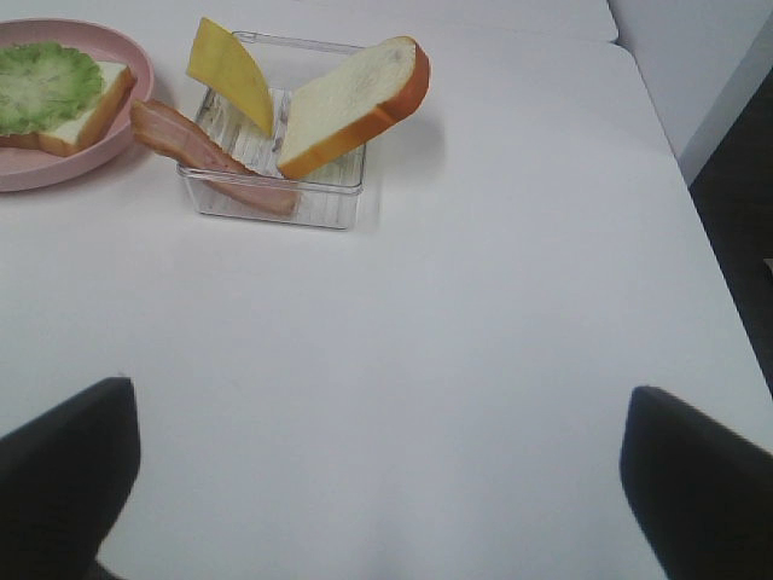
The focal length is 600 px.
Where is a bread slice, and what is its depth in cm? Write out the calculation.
Location: (379, 85)
Opposite edges: (281, 146), (426, 57)
Size in the image = √((426 - 281)² + (146 - 57)²) = 170 px
True size ≈ 13.1 cm
Depth = focal length × true size / size in the image = 600 × 13.1 / 170 = 46.2 cm
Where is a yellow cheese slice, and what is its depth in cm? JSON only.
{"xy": [221, 63], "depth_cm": 49.1}
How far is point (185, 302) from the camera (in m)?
0.41
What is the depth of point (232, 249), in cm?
43.9
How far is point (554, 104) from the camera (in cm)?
58.2
